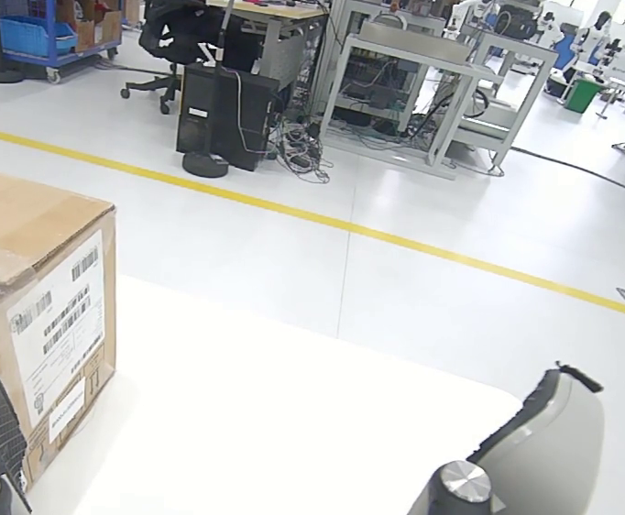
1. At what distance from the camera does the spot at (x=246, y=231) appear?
1.92m.
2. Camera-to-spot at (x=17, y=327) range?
0.21m.
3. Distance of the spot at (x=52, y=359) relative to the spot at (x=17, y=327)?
0.05m.
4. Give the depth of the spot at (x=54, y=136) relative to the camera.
2.31m.
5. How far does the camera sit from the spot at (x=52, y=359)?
0.25m.
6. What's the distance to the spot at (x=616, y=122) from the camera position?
6.04m.
